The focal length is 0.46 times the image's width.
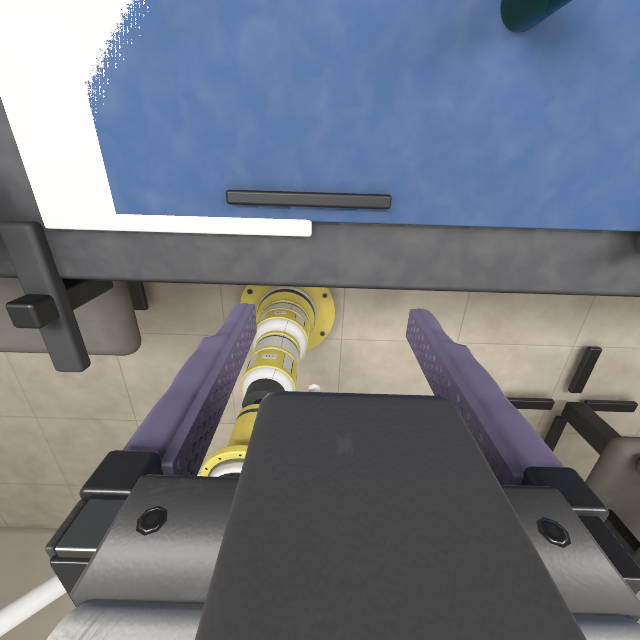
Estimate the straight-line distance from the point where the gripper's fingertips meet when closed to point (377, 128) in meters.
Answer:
0.411

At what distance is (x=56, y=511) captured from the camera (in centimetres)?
207.4

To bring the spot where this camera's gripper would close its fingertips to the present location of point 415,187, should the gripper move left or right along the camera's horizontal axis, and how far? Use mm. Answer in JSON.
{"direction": "right", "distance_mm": 144}

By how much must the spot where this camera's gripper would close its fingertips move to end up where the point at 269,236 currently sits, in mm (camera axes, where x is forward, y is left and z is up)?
(375, 94, 145)

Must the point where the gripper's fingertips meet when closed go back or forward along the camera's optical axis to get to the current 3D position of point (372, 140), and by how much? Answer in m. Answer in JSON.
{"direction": "forward", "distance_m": 0.297}

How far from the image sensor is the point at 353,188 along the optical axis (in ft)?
1.620

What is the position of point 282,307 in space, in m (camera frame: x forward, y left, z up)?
(1.175, 0.141, 0.047)

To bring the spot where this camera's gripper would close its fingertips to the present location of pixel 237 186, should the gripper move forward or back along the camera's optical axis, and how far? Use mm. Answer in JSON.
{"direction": "forward", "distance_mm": 326}

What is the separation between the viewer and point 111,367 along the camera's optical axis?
1571 millimetres

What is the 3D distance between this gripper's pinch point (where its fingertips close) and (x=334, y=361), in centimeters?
138.8

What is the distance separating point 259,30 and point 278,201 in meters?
0.211

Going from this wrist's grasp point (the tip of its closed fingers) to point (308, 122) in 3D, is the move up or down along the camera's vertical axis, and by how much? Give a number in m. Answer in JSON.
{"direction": "up", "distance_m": 0.288}

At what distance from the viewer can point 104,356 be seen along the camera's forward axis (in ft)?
5.064

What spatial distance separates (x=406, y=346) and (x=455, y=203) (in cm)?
106.3

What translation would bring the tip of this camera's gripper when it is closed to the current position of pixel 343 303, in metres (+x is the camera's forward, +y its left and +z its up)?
(1.238, -0.099, 0.074)

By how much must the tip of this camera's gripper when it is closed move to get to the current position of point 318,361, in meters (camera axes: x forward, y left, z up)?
(1.373, 0.014, -0.204)

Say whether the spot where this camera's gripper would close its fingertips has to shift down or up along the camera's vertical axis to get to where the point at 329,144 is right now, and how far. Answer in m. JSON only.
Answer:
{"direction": "up", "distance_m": 0.262}

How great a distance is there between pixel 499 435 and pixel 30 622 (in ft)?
9.238

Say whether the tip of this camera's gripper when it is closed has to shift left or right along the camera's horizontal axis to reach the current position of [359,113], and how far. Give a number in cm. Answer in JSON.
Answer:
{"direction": "right", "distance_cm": 5.0}

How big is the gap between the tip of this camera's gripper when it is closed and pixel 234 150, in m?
0.420
